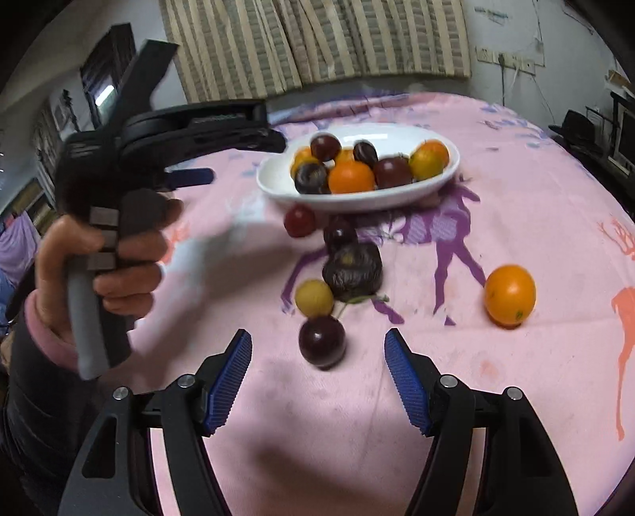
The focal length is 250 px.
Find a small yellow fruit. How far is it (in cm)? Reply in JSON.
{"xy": [314, 298], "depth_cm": 15.4}
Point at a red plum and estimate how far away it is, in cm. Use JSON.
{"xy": [300, 220], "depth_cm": 22.1}
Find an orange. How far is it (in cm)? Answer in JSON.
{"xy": [510, 294], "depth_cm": 10.8}
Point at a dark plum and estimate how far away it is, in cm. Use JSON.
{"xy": [339, 234], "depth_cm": 18.9}
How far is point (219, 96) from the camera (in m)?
0.951
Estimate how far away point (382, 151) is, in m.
0.323
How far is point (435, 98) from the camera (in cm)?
50.7
